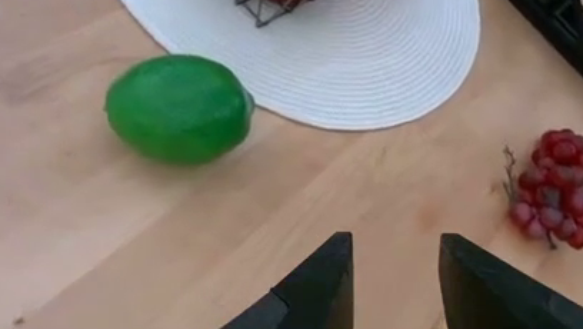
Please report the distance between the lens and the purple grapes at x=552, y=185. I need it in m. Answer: 0.366
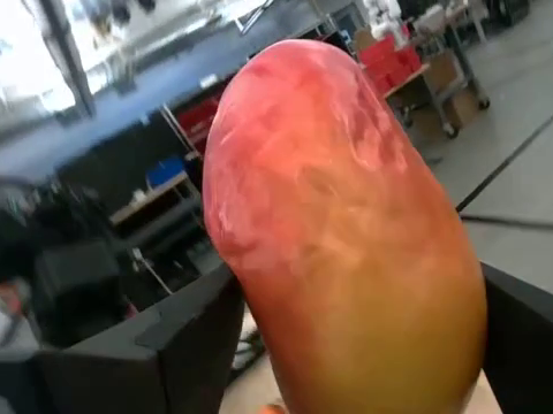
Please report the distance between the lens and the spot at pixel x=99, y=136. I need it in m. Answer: 4.485
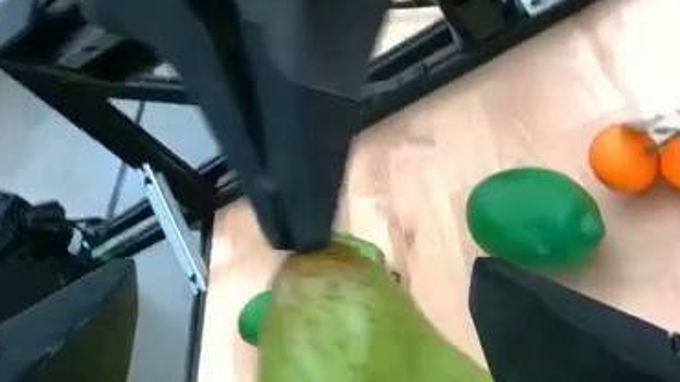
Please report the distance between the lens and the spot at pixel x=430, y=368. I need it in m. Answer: 0.132
